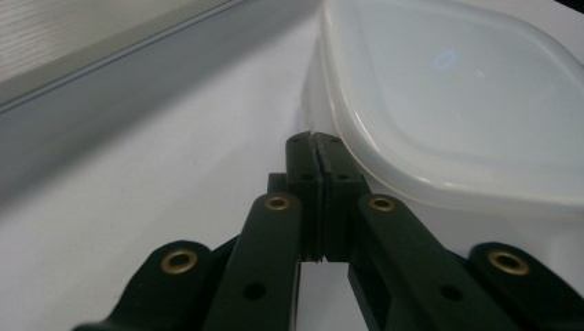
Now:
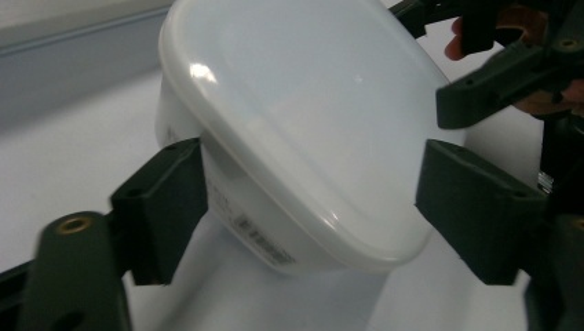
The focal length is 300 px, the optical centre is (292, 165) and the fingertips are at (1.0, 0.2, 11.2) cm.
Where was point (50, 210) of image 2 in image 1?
[145, 235]
